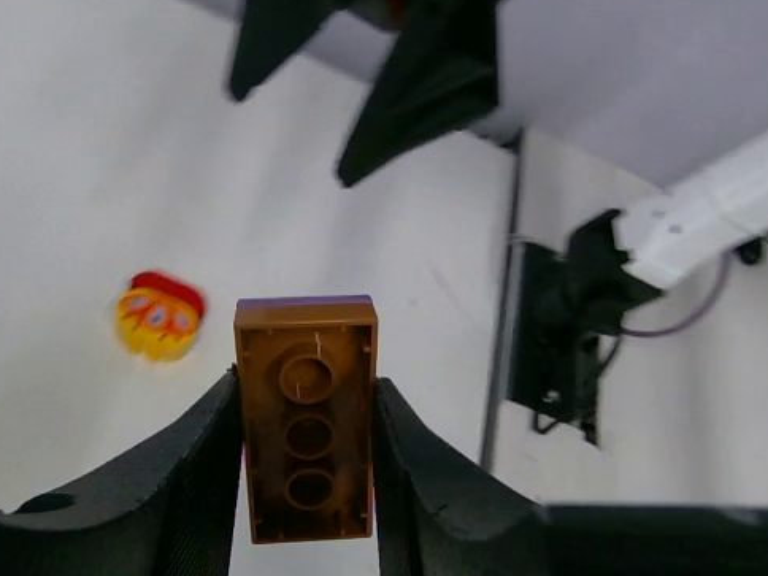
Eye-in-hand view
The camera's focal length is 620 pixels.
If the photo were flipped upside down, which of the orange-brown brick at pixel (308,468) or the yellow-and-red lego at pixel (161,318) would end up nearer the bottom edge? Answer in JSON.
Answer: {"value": "the yellow-and-red lego"}
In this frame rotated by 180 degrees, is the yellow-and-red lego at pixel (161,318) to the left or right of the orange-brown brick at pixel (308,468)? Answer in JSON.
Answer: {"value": "right"}
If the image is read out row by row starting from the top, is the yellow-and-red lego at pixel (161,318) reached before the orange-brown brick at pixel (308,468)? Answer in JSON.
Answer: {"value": "yes"}
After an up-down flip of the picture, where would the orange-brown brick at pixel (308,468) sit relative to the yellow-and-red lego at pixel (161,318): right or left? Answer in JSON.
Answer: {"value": "right"}
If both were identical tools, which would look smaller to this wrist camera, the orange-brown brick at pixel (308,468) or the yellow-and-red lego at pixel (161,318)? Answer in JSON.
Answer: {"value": "the yellow-and-red lego"}
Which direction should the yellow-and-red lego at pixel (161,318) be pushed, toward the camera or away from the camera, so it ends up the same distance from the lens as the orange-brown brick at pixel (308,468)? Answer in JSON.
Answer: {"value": "toward the camera"}
